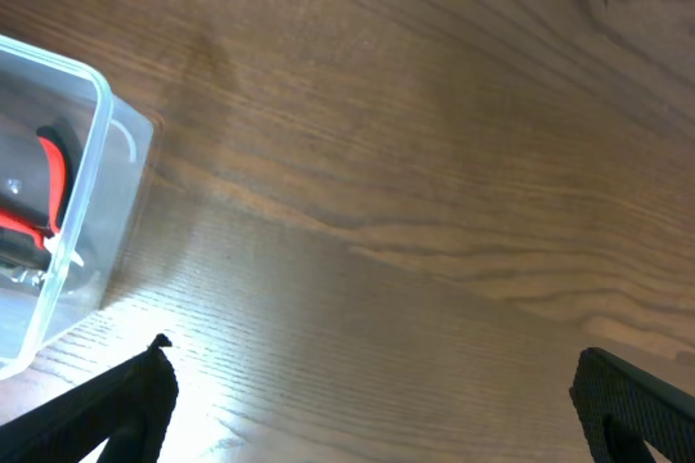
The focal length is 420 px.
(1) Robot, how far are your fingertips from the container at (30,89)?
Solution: 37 centimetres
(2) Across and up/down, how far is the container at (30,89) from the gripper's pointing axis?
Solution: Left: 26 centimetres, up: 4 centimetres
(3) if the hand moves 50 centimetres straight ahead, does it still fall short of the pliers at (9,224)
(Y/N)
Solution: N
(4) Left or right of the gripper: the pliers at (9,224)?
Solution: Left
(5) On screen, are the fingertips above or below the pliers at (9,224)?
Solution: Below
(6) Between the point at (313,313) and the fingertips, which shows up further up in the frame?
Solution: The point at (313,313)
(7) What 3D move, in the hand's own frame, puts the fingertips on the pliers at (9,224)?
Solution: Left: 27 centimetres, down: 5 centimetres, forward: 21 centimetres
